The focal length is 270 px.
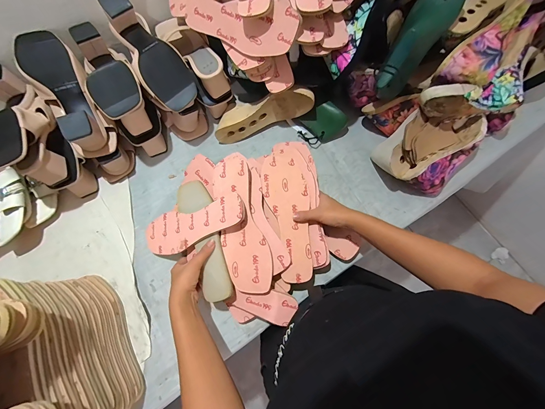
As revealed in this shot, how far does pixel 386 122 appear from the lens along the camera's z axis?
58.9 cm

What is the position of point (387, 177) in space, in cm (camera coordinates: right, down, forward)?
(25.8, -6.0, 59.8)

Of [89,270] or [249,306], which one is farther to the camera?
[89,270]

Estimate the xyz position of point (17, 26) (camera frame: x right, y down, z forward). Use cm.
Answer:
(-47.3, -33.0, 49.4)

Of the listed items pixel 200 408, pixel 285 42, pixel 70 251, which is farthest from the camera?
pixel 70 251

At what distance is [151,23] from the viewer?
604 millimetres

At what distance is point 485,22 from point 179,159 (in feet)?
2.359

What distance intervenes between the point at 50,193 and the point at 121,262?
0.739 feet

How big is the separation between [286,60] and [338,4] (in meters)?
0.123

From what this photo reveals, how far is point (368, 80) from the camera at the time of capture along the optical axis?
1.837 feet

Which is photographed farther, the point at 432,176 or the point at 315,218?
the point at 432,176

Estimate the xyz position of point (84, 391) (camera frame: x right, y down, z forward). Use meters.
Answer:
(-0.260, 0.258, 0.367)

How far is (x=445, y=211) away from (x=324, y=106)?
113.6 cm

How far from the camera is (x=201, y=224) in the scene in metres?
0.488

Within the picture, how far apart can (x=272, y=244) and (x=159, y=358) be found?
306 mm

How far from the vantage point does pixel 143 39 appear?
1.756 feet

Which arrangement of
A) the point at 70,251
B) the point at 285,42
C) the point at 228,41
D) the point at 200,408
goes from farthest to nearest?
the point at 70,251
the point at 228,41
the point at 285,42
the point at 200,408

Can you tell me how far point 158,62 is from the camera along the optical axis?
0.513 metres

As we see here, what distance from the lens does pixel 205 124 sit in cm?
64.3

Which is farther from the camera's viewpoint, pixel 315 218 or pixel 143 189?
pixel 143 189

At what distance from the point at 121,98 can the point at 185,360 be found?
0.457 m

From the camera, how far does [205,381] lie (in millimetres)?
353

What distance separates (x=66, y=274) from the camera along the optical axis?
544 mm
